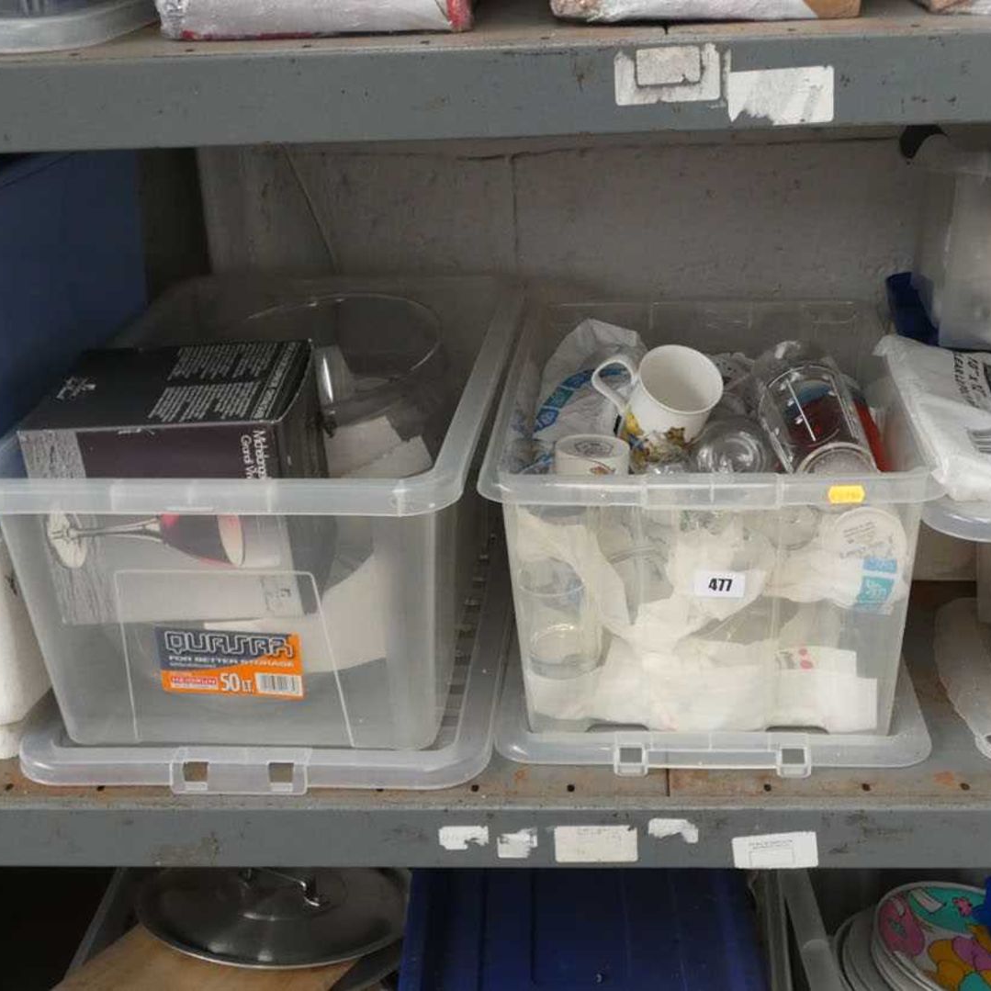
Prompt: In the actual world, the spot at pixel x=759, y=221 is how far from the white mug @ x=664, y=399?
Response: Around 46 cm, point to point.

Prompt: Estimate depth: the spot at pixel x=838, y=490.
Response: The camera is 133 cm from the spot at pixel x=838, y=490.

Prompt: How far does the camera sit from the white mug @ x=664, y=399?
Response: The camera is 153 cm from the white mug @ x=664, y=399.

